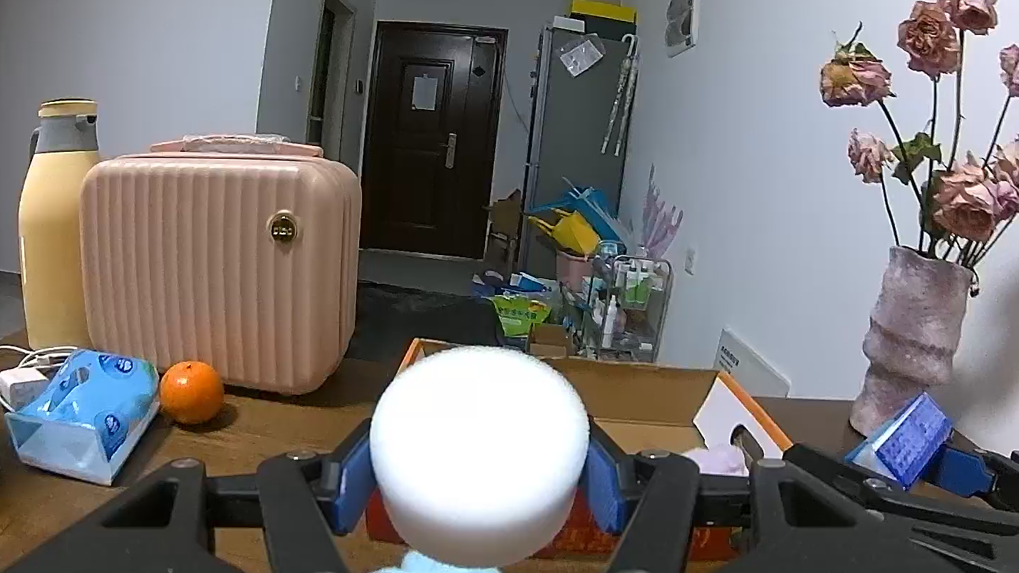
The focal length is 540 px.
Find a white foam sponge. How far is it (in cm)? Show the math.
Position in the image: (481, 434)
Edges: (371, 457), (585, 457)
Apparent size = 585 − 371 = 214 px
Physical size ≈ 5.1 cm
Depth = focal length × physical size / apparent size = 540 × 5.1 / 214 = 12.9 cm
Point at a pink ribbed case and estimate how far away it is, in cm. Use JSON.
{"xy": [196, 264], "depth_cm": 46.4}
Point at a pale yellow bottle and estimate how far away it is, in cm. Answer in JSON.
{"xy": [65, 157], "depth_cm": 46.9}
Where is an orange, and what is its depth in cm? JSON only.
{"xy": [192, 392], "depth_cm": 42.5}
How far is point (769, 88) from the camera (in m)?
1.29
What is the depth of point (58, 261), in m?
0.48
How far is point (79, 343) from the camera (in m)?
0.51
